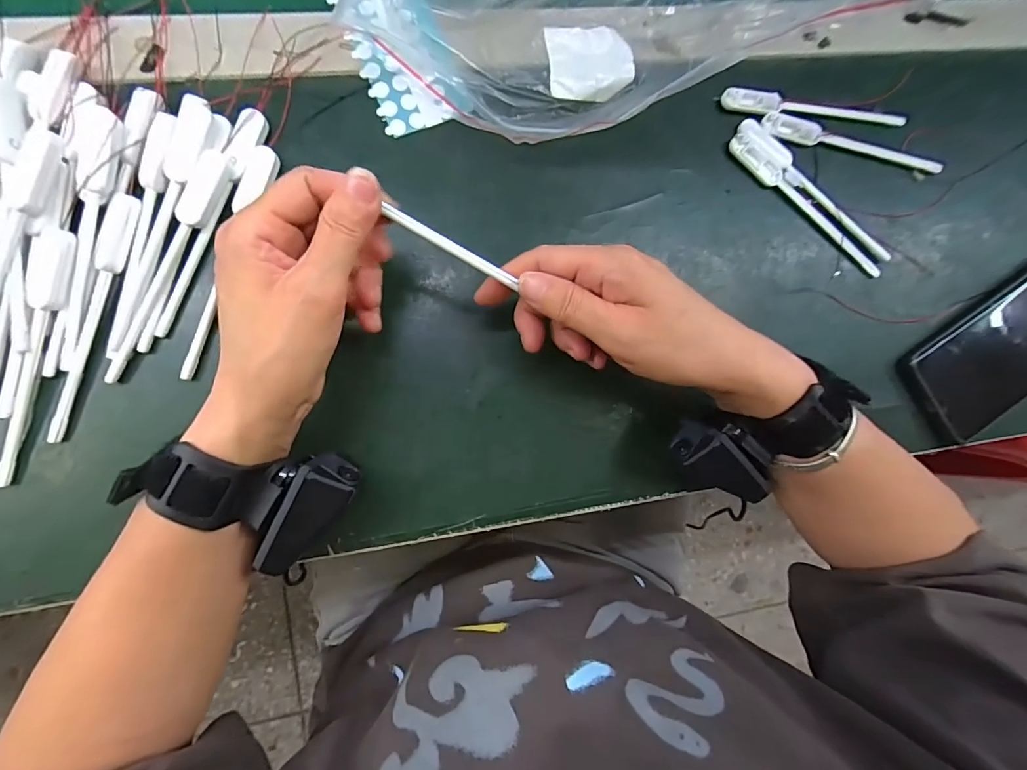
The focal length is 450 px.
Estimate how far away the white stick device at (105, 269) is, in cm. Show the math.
Edges: (127, 194), (56, 442)
Physical size ~ 14.6 cm
Size in the image = sqrt((127 - 56)**2 + (442 - 194)**2) = 258 px
Distance from the camera = focal length * physical size / size in the image = 450 * 14.6 / 258 = 25.5 cm
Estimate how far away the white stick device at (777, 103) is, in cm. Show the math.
Edges: (719, 100), (906, 117)
Physical size ~ 13.7 cm
Size in the image = sqrt((906 - 719)**2 + (117 - 100)**2) = 188 px
Distance from the camera = focal length * physical size / size in the image = 450 * 13.7 / 188 = 32.8 cm
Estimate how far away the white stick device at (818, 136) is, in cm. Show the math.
Edges: (761, 121), (943, 167)
Physical size ~ 13.7 cm
Size in the image = sqrt((943 - 761)**2 + (167 - 121)**2) = 188 px
Distance from the camera = focal length * physical size / size in the image = 450 * 13.7 / 188 = 32.8 cm
